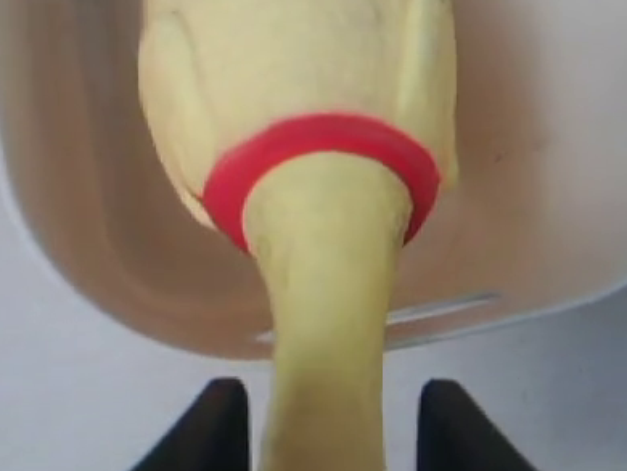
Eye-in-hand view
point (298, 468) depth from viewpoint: 0.132 metres
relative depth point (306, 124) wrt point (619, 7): -0.069 metres
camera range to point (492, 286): 0.246 metres
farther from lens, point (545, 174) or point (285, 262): point (545, 174)
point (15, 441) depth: 0.290 metres
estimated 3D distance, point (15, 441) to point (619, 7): 0.249 metres
